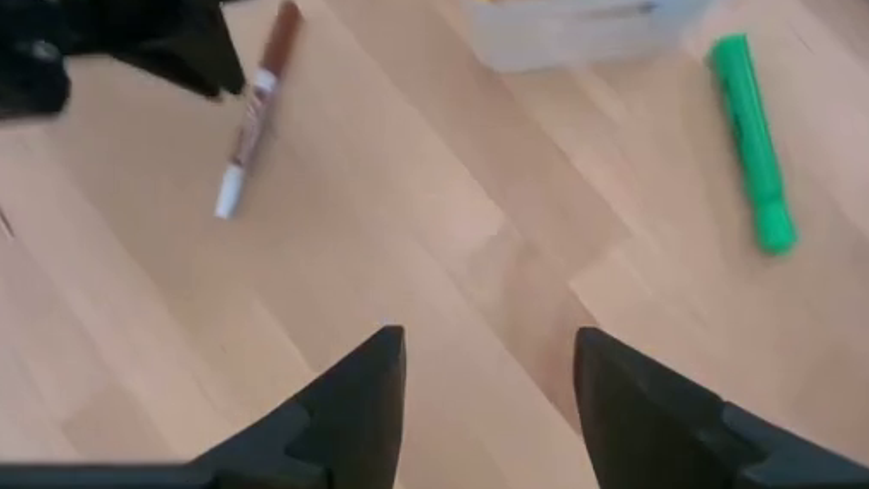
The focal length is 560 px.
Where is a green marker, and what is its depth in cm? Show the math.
Position in the image: (751, 141)
Opposite edges: (725, 37), (780, 255)
Size in pixels = √((780 − 725)² + (255 − 37)²) = 225 px
Physical size ≈ 12.3 cm
Depth = focal length × physical size ÷ size in pixels = 560 × 12.3 ÷ 225 = 30.6 cm
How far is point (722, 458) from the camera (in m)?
0.062
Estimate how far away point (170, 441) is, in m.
0.317
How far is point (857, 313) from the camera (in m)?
0.298
